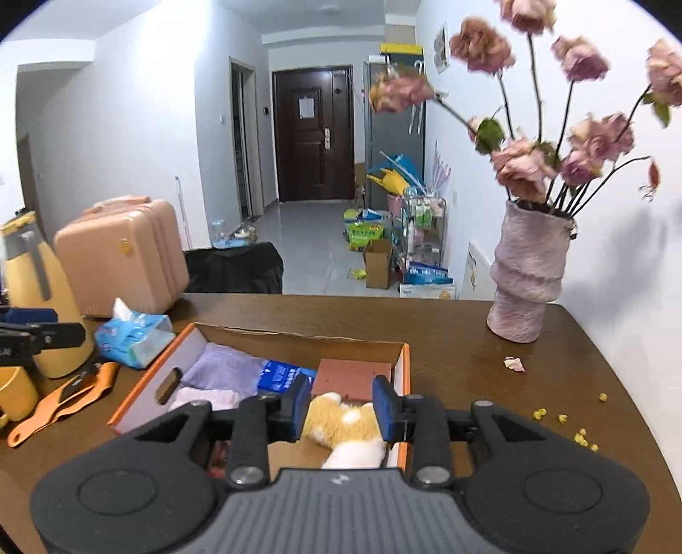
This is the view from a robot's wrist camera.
est. distance the yellow-and-white plush toy at (345, 426) to the light-blue tissue pack at (132, 330)	0.40 metres
range the terracotta-coloured block at (352, 379) to pixel (271, 84)	4.84 metres
further back: pixel (300, 75) or the yellow-and-white plush toy at (345, 426)	Pixel (300, 75)
the terracotta-coloured block at (352, 379) camera range	0.41 metres
the light-blue tissue pack at (132, 330) camera depth	0.46 metres
camera range gap pixel (249, 194) over pixel (163, 233)	3.21 metres
farther object (pixel (271, 84) | pixel (267, 41))	Pixel (271, 84)
dist pixel (300, 75) to pixel (363, 272)	3.40 metres
